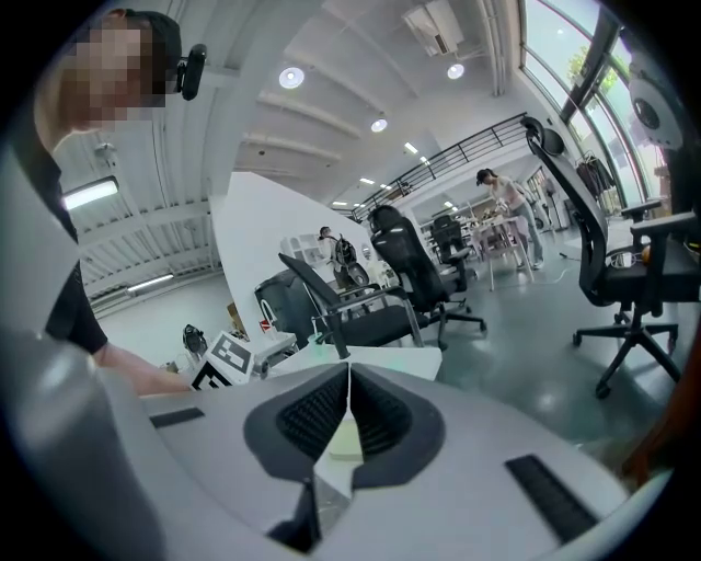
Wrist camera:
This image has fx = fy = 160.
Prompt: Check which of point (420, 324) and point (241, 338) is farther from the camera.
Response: point (241, 338)

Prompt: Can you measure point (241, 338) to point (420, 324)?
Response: about 2.14 meters

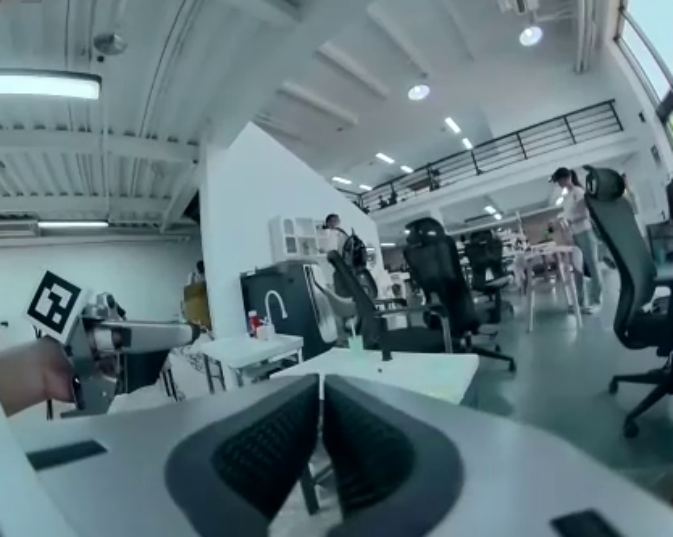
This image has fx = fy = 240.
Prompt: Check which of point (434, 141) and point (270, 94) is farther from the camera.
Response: point (434, 141)

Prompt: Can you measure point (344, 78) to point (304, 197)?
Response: about 4.18 meters

